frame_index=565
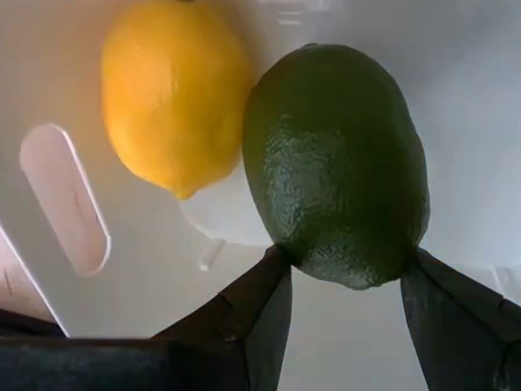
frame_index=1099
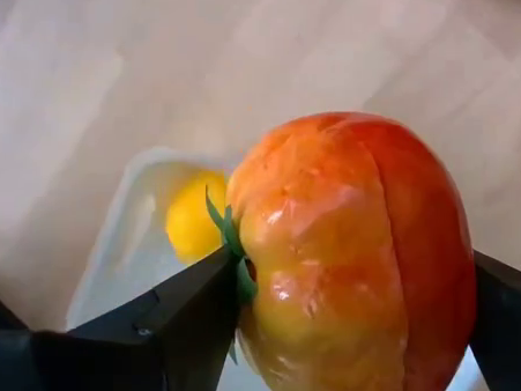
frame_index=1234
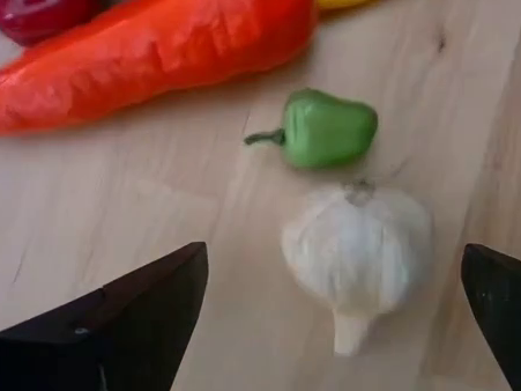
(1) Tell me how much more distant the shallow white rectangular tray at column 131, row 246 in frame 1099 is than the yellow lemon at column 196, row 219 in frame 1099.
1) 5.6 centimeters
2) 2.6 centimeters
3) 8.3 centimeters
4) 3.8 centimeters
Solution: 3) 8.3 centimeters
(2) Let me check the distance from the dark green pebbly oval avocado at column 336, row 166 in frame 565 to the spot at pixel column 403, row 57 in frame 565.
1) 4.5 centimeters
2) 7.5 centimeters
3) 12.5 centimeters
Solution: 2) 7.5 centimeters
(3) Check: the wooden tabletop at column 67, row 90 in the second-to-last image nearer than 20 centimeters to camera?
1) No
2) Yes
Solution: 1) No
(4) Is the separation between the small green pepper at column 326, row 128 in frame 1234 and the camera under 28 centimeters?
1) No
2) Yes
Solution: 2) Yes
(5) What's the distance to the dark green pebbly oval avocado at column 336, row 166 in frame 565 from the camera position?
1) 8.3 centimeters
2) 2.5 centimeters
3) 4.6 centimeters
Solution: 1) 8.3 centimeters
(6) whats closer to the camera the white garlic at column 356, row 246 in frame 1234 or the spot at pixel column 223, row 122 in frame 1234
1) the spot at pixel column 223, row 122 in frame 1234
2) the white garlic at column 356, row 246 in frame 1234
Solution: 2) the white garlic at column 356, row 246 in frame 1234
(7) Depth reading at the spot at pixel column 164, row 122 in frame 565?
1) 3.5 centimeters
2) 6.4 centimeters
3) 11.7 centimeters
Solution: 3) 11.7 centimeters
